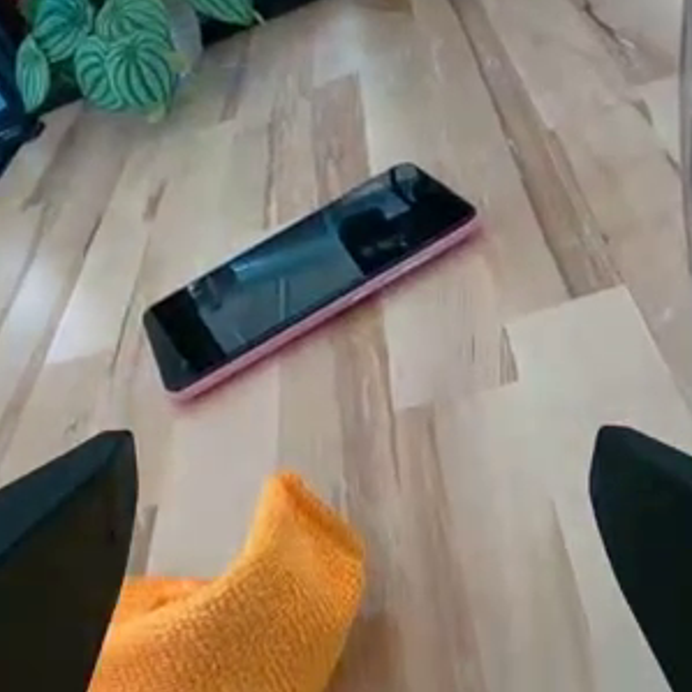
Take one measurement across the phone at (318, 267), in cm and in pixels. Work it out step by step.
True size ≈ 15.7 cm
Opposite edges: (155, 360), (450, 192)
Size in pixels = √((450 - 155)² + (360 - 192)²) = 339 px
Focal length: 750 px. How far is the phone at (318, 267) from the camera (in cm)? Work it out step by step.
Distance = focal length × true size / size in pixels = 750 × 15.7 / 339 = 34.7 cm
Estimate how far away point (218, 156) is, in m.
0.495
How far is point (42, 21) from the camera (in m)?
0.611
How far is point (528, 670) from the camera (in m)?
0.194
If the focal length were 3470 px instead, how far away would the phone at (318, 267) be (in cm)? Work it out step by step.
Distance = focal length × true size / size in pixels = 3470 × 15.7 / 339 = 160.7 cm
